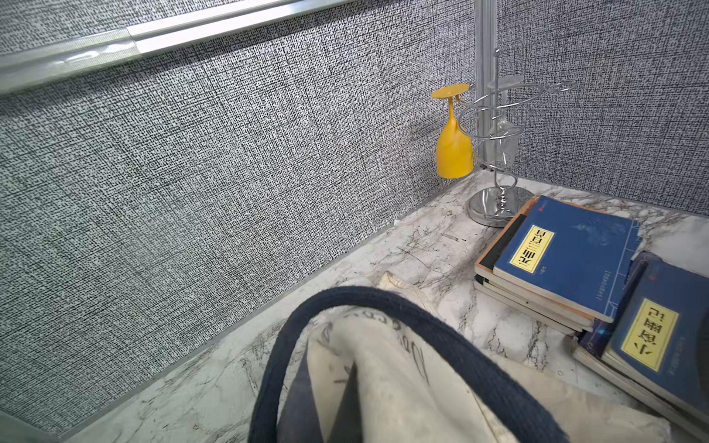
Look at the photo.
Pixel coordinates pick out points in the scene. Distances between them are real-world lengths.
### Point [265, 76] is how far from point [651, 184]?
approx 0.794 m

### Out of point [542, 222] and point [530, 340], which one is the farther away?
The farther one is point [542, 222].

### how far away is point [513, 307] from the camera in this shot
It's 0.383 m away.

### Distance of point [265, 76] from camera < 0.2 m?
no

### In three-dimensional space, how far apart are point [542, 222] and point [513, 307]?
Roughly 0.135 m in a straight line.

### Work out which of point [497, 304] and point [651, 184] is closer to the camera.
Pretty sure it's point [497, 304].

